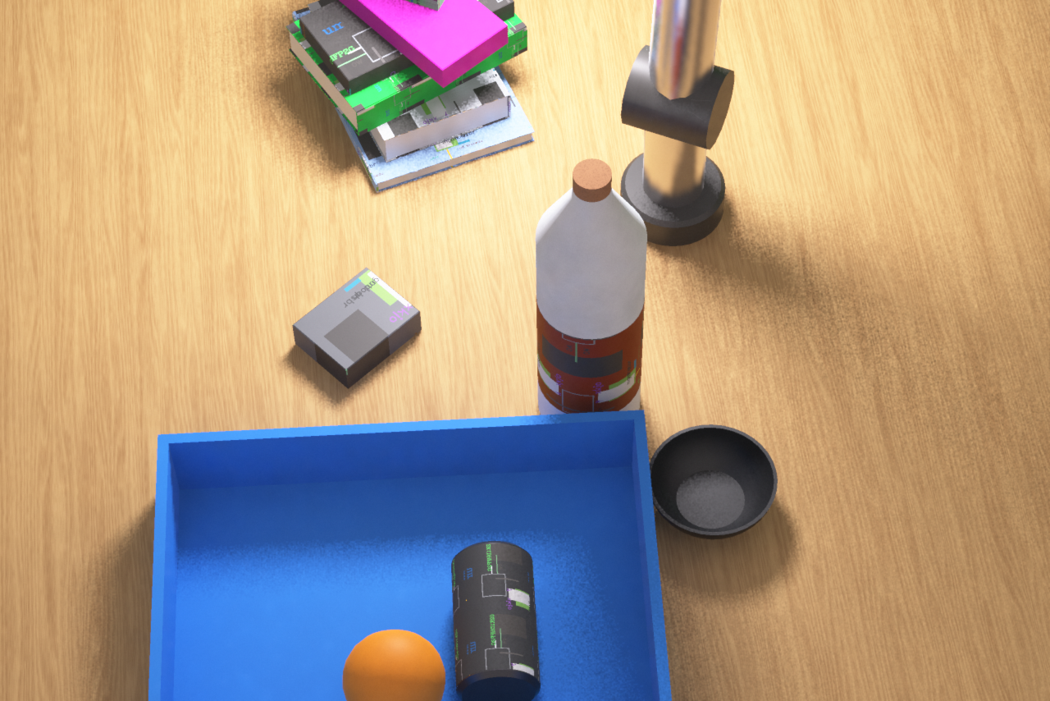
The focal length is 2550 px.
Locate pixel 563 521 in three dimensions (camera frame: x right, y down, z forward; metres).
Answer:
(0.032, 0.142, 2.121)

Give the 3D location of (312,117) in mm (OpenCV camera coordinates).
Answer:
(-198, -217, 2379)

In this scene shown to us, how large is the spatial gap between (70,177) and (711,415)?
636 millimetres

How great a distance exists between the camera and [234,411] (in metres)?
2.192

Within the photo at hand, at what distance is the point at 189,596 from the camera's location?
2085mm

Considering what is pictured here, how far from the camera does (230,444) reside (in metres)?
2.091

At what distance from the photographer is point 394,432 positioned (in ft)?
6.853

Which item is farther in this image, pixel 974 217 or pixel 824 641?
pixel 974 217

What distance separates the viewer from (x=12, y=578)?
82.69 inches

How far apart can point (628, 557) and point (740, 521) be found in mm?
98

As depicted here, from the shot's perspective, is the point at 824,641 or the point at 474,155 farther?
the point at 474,155

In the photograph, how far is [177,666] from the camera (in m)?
2.048

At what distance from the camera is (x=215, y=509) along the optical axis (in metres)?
2.132

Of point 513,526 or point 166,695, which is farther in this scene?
point 513,526

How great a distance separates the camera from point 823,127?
2.364 meters

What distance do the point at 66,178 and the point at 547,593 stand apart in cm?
62.3

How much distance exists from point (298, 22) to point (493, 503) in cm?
51.2
